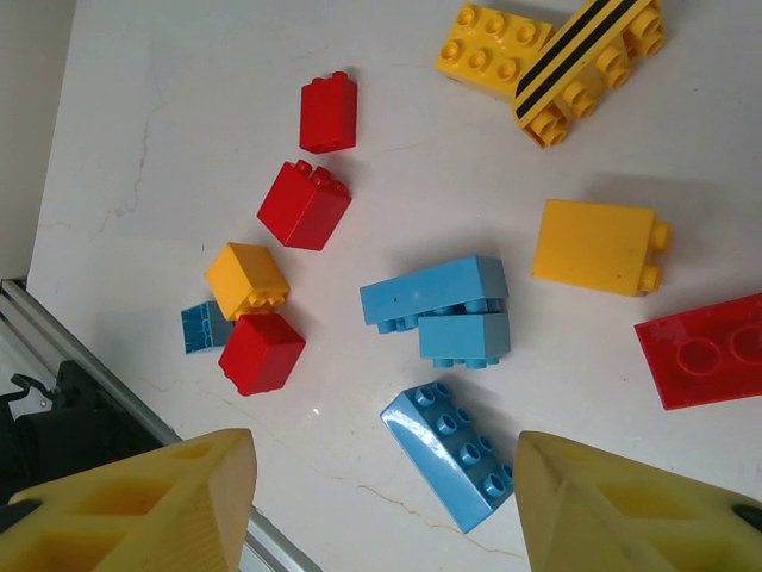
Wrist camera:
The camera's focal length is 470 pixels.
Suppose a robot must pull the yellow brick seen at <593, 244>, not push it, so it lines up with the image centre. Which side of the yellow brick seen at <593, 244> should the gripper hold, right or left?
Answer: left
With a dark bar growing down from the image's top, would the red block seen at <703, 352> stay uncovered longer than the yellow brick seen at <593, 244>?
Answer: yes
Suppose the image is cut in two down the middle and only the left piece is saved. Is the yellow brick seen at <593, 244> in the saved piece?
Answer: no
Of left or right, which half of the picture lacks the red block seen at <703, 352>?
Answer: left
